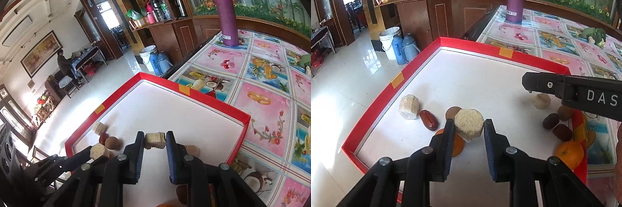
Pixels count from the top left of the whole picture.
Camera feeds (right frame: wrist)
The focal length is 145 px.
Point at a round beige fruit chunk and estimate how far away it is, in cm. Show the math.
Pixel: (469, 124)
Opposite edges: (469, 108), (469, 141)
Span in the image = 141 - 108 = 33 px
Real span ≈ 2.8 cm
Depth = focal length * real span / span in the image = 145 * 2.8 / 33 = 12.3 cm
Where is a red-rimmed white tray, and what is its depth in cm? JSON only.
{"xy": [414, 70], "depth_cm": 22.4}
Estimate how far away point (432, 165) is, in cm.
7.0
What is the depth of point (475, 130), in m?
0.112
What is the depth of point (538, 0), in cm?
104.9
